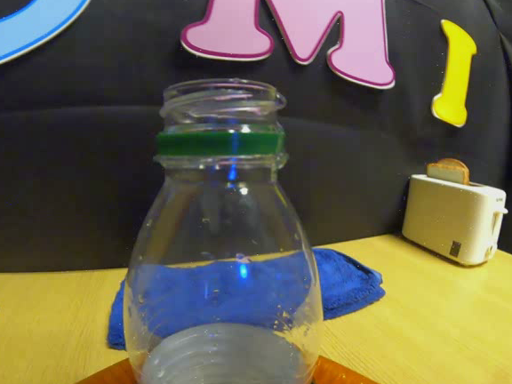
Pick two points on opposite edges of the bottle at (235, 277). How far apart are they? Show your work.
Actual span ≈ 5.6 cm
Opposite edges: (126, 277), (317, 277)
Apparent span = 317 - 126 = 191 px
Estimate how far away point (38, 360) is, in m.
0.220
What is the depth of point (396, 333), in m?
0.243
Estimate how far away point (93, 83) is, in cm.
27.6
